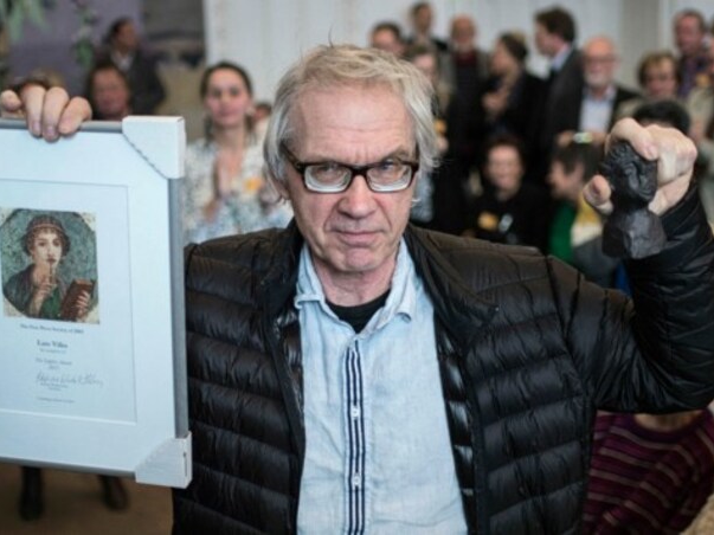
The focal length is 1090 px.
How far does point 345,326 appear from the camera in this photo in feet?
5.90

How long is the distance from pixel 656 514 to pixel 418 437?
137cm

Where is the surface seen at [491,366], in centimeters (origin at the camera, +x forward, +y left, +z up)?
(176, -22, -16)

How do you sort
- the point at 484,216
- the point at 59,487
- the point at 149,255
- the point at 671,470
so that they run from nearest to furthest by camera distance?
1. the point at 149,255
2. the point at 671,470
3. the point at 59,487
4. the point at 484,216

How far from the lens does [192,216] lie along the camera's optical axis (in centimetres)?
434

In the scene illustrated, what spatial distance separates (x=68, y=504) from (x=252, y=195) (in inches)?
57.6

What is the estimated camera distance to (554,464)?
178cm

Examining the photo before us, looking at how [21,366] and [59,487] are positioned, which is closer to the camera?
[21,366]

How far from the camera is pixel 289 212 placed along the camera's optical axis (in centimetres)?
432

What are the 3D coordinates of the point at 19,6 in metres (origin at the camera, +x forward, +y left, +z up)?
(5.88, 1.82, 1.41)

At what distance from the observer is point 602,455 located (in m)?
2.97

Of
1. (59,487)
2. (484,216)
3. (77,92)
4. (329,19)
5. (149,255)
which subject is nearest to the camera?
(149,255)

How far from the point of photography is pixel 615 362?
1.76 metres

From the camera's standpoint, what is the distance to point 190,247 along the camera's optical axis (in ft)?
6.46

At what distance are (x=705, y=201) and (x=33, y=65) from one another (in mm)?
3695

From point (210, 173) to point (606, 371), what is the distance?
9.37ft

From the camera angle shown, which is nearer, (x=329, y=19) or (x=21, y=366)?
(x=21, y=366)

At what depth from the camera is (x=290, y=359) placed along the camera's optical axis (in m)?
1.77

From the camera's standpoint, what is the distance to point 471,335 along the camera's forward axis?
5.71 ft

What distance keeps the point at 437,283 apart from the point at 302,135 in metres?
0.33

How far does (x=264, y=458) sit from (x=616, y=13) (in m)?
9.91

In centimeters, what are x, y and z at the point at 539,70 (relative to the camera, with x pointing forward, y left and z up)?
(1110, -185, 201)

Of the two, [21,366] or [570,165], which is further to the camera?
[570,165]
